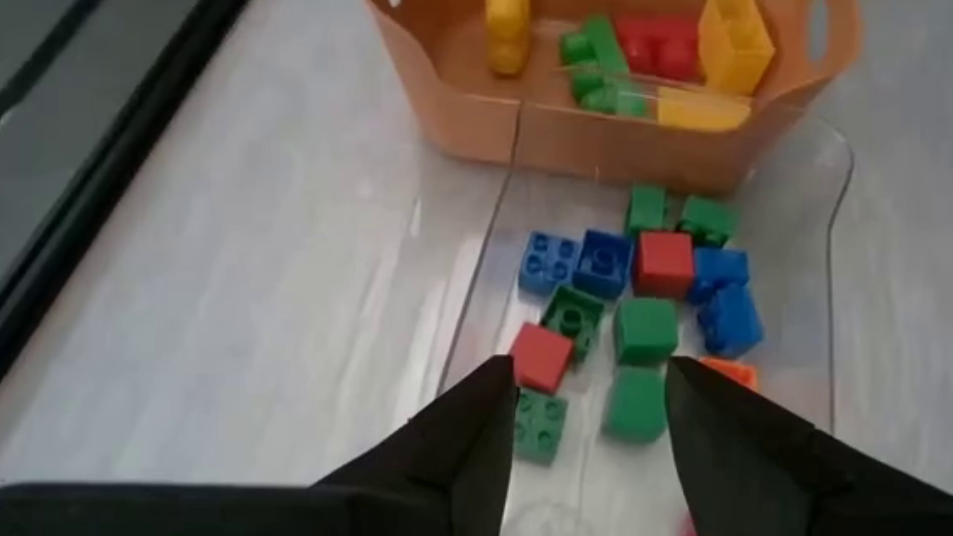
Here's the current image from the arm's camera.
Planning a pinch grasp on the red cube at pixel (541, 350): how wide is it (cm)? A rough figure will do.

3 cm

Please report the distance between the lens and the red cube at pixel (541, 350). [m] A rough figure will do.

0.30 m

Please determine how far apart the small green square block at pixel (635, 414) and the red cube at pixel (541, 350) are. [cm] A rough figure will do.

6 cm

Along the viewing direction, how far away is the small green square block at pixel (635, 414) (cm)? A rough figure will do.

29 cm

